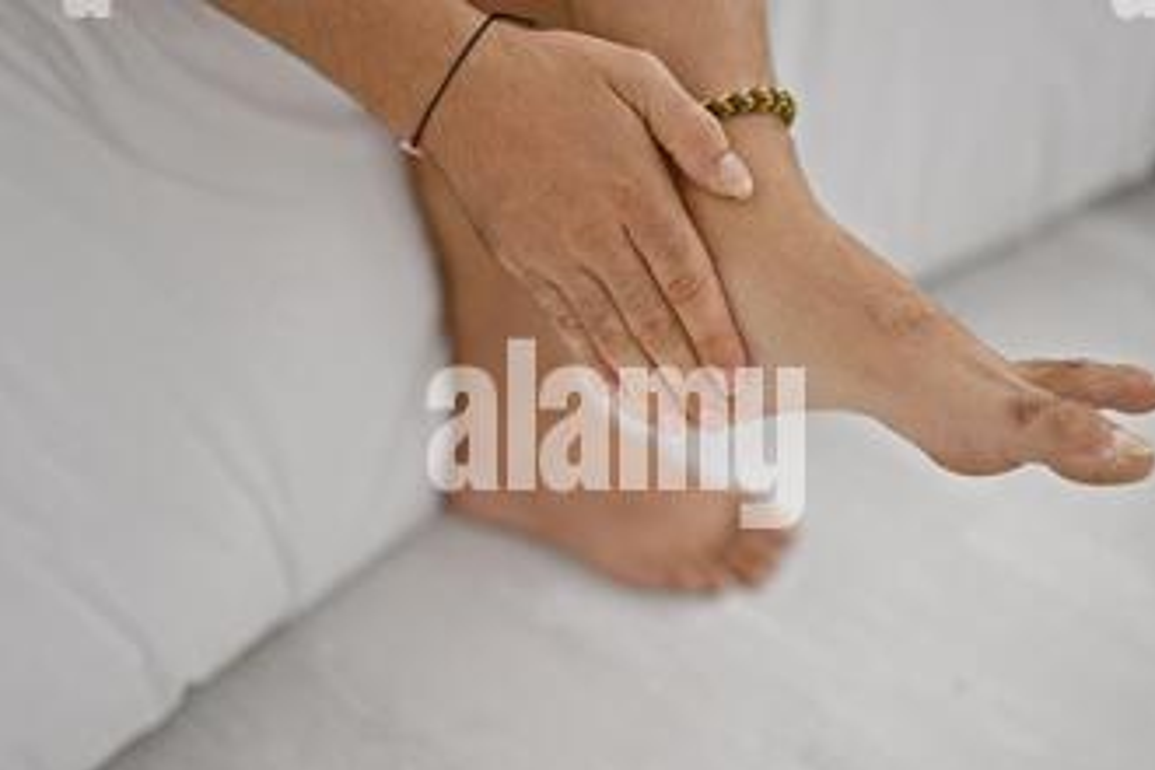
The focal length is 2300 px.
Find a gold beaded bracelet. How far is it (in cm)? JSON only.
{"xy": [757, 103], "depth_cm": 95.4}
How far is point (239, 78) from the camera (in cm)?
96.5
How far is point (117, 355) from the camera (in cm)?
96.4
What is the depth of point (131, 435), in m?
0.980
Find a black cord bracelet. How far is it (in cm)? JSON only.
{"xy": [453, 71], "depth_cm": 93.5}
